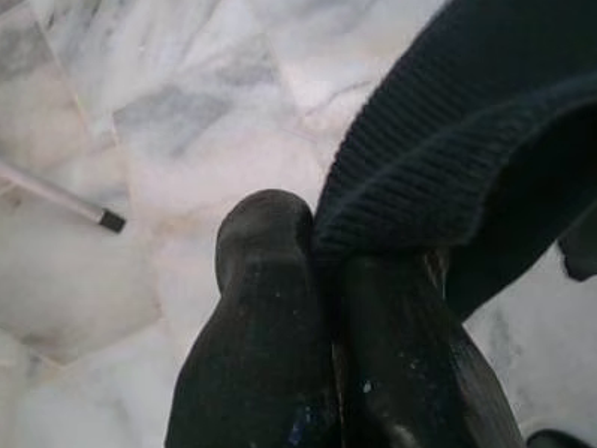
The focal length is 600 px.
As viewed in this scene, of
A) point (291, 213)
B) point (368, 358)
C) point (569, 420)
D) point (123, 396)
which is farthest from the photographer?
point (123, 396)

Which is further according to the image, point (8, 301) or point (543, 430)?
point (8, 301)

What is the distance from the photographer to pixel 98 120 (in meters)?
0.856

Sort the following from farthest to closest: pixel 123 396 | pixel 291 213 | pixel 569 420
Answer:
pixel 123 396 > pixel 569 420 > pixel 291 213

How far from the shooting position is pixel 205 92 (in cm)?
82.0

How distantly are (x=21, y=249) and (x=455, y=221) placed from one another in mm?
874

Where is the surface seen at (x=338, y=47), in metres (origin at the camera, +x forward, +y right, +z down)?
(0.781, 0.053, -0.231)

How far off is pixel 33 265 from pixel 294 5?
1.690ft

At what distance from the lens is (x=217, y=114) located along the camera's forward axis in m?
0.806

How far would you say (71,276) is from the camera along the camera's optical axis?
32.01 inches

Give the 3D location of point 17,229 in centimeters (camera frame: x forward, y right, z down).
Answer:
(85.0, -40.8, 0.9)

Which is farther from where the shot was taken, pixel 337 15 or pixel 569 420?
pixel 337 15

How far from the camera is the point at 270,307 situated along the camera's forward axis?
64 millimetres

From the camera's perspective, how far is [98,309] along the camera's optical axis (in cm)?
79.3

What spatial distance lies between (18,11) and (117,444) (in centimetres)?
69.8

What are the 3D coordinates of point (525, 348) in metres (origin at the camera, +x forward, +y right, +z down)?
(0.636, 0.235, 0.129)

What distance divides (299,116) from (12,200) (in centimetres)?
44.4

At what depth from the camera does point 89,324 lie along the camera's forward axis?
79.1 cm

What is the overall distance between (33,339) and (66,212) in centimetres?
18.0

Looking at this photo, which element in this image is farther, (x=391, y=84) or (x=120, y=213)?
(x=120, y=213)

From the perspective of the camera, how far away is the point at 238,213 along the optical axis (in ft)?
0.298

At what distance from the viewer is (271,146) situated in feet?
2.540
